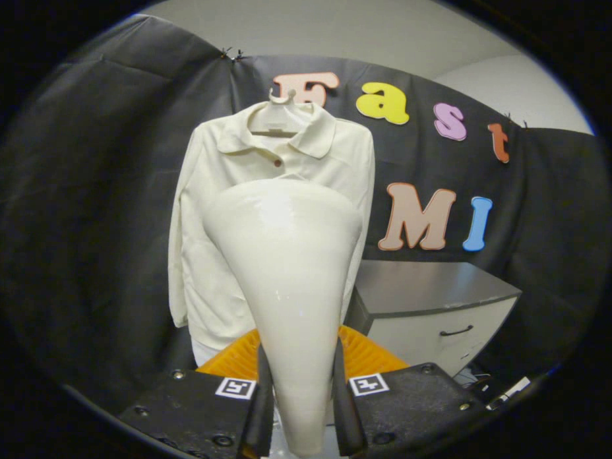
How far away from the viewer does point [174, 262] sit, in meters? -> The depth is 0.383 m.
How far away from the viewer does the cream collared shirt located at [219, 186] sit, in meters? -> The depth is 0.361 m.
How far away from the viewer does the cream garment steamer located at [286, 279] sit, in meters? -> The depth is 0.100 m.
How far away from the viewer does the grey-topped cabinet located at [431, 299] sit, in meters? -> The depth is 0.381 m.
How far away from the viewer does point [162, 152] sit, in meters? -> The depth is 0.503 m.
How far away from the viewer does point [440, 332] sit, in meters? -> The depth is 0.349 m.
